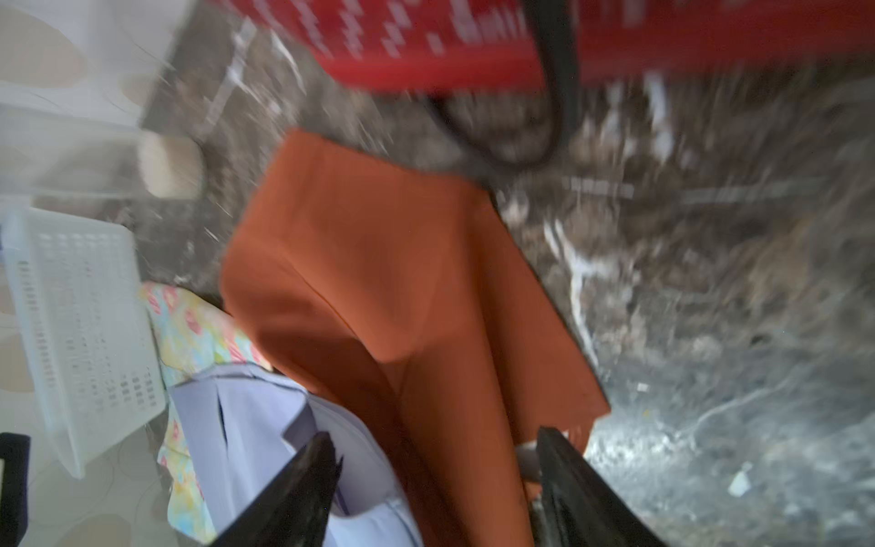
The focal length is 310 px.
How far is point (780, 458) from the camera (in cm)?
12.3
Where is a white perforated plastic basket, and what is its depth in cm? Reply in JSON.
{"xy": [71, 259], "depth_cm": 41.8}
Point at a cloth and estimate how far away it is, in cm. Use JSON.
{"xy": [384, 293], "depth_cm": 17.7}
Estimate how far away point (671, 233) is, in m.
0.132
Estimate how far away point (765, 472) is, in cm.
12.6
